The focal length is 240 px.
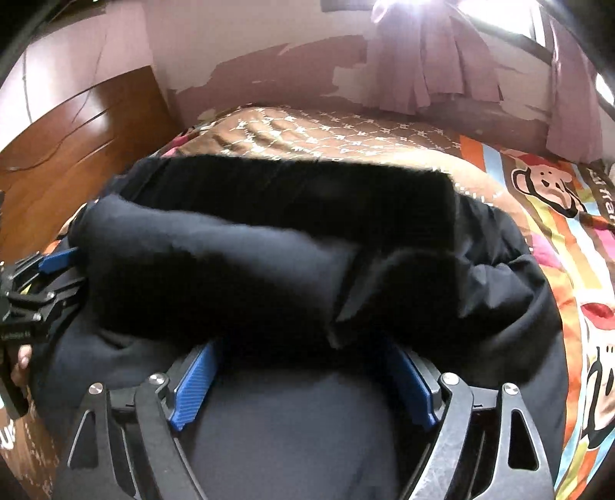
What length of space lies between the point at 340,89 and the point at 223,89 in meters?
0.52

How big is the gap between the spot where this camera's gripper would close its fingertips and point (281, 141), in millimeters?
496

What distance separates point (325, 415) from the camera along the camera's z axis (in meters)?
0.08

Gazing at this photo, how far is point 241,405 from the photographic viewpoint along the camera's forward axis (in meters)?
0.08

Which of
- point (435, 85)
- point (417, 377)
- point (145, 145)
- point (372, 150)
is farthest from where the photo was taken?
point (145, 145)

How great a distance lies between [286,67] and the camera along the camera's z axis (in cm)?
66.5

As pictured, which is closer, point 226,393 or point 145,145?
point 226,393

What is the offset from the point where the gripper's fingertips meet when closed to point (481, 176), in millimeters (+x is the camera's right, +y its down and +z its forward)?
(230, -155, 96)

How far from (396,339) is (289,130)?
597 mm

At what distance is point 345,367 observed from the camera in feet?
0.32

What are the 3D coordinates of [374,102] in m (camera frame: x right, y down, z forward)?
(0.240, -0.559, 0.632)

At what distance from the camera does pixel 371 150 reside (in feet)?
1.24

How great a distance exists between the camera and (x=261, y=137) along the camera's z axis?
0.51m

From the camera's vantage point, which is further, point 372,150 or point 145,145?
point 145,145

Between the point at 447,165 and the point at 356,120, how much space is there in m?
0.47

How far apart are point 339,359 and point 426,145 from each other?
58.8 cm

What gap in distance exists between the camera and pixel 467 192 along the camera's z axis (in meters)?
0.22

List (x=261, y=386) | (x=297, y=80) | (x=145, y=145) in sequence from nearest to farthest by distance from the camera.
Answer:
(x=261, y=386), (x=297, y=80), (x=145, y=145)

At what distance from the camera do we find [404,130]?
53.0 centimetres

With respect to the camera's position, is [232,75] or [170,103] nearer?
[232,75]

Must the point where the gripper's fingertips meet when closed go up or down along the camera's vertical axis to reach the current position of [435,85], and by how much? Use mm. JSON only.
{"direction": "up", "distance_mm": 596}

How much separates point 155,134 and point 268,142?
2.611 ft

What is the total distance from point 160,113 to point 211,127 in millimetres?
579

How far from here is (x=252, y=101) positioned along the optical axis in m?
0.81

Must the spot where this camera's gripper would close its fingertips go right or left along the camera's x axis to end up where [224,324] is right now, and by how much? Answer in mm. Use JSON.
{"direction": "left", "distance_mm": 37}

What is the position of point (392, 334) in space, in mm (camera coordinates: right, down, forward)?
(39, 29, 95)

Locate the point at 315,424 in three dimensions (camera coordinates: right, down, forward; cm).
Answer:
(0.4, 5.9, 7.4)
